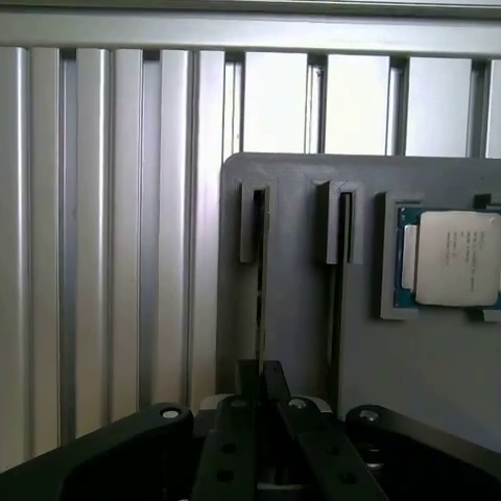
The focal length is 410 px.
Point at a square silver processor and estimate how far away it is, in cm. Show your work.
Position in the image: (460, 242)
Endpoints: (458, 306), (465, 210)
Apparent size = sqrt((465 - 458)^2 + (306 - 210)^2) = 96 px
True size ≈ 4.3 cm
Distance from the camera = focal length * true size / apparent size = 410 * 4.3 / 96 = 18.4 cm
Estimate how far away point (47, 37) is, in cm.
19.6
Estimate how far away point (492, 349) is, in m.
0.20
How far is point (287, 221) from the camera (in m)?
0.19
